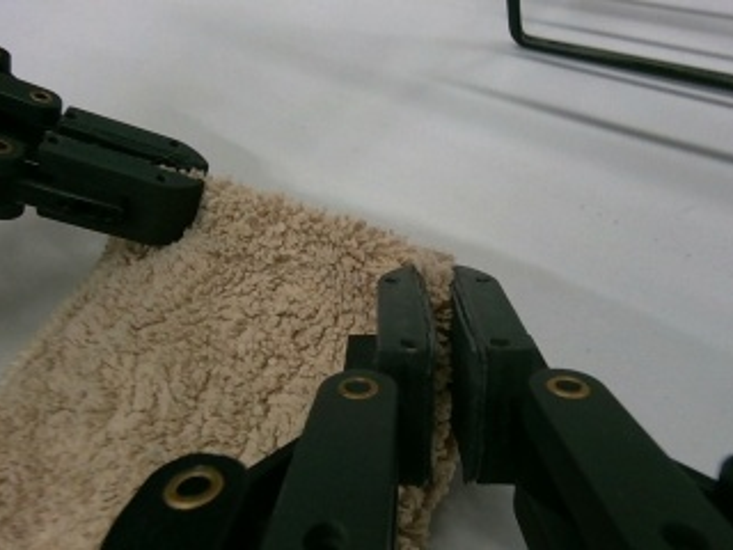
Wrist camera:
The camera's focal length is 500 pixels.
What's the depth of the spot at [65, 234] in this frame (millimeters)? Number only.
195
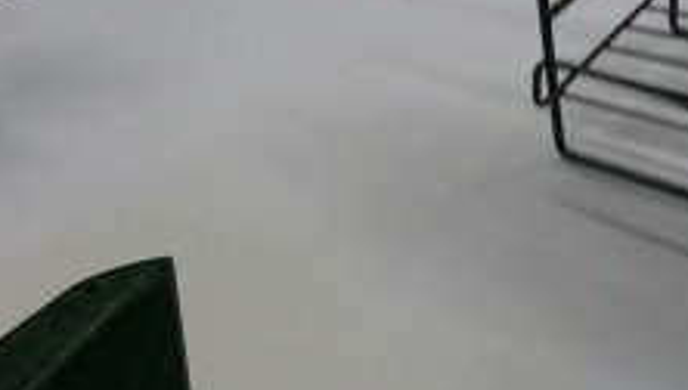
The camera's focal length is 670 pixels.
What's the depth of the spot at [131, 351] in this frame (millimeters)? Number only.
81
